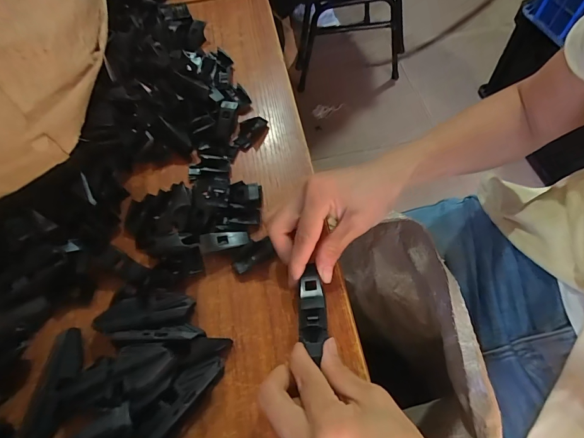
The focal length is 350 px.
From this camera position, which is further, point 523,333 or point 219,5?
point 219,5

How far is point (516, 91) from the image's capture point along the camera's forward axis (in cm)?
33.8

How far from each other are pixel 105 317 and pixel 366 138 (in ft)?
3.371

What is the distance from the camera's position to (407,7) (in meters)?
1.472

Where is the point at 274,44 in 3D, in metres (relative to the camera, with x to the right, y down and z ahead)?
(-0.022, -0.221, 0.433)

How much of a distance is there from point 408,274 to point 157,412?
30.2 cm

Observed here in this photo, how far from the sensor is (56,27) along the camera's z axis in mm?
260

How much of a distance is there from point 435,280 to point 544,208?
0.421 feet

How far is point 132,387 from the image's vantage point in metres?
0.243

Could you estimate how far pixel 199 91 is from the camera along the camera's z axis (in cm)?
36.7

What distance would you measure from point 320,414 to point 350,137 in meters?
1.028

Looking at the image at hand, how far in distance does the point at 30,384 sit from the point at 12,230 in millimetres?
124

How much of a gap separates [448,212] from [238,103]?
0.952 ft

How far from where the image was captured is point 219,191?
329mm

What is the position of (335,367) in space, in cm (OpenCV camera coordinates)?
(2.9, 9.8, 23.8)

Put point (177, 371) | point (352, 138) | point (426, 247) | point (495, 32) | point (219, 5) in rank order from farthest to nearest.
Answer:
point (495, 32) → point (352, 138) → point (219, 5) → point (426, 247) → point (177, 371)

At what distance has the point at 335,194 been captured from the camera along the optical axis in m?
0.260

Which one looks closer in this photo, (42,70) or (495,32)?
(42,70)

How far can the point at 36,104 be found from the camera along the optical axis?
26.6 cm

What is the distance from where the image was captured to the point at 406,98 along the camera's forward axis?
121.6 cm

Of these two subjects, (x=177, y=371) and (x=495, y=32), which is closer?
(x=177, y=371)

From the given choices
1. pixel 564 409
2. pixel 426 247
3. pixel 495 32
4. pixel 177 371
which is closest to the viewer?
pixel 177 371

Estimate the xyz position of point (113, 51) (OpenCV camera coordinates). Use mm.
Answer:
(-188, -177, 367)
